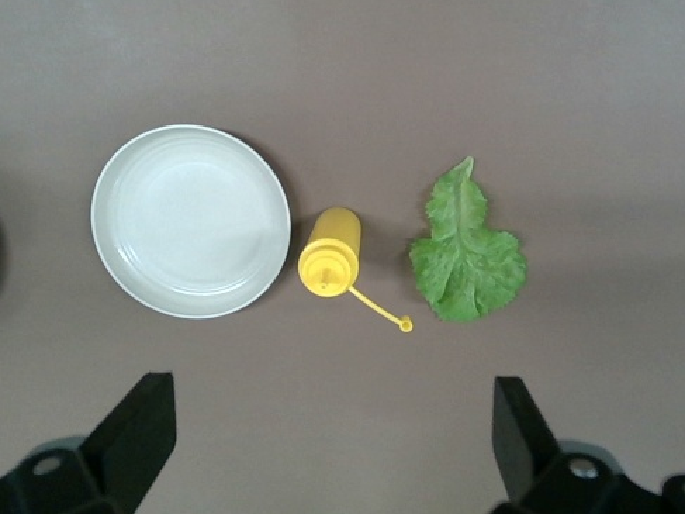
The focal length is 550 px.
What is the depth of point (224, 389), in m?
0.60
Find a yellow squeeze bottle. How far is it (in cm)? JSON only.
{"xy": [329, 259], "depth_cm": 42.0}
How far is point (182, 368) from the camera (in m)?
0.59
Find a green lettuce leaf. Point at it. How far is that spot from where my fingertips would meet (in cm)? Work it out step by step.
Where the fingertips would meet: at (338, 389), depth ~ 16.4 cm
Green lettuce leaf: at (470, 266), depth ~ 56.3 cm
Forward = object depth - fingertip depth = 56.3 - 16.4 = 39.9 cm
Right of the fingertips ~ 11.0 cm
Down from the fingertips ~ 1.9 cm
Total distance = sqrt(forward**2 + right**2 + down**2) = sqrt(39.9**2 + 11.0**2 + 1.9**2) = 41.4 cm
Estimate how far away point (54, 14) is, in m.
0.53
